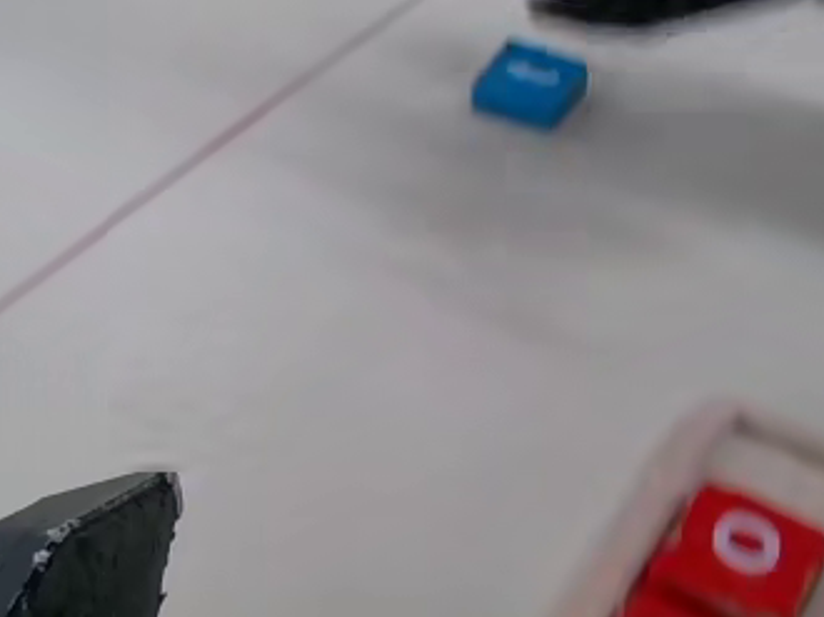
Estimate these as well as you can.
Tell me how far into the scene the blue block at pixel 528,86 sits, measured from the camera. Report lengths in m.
0.326 m

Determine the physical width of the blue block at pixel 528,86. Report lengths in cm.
3.3 cm

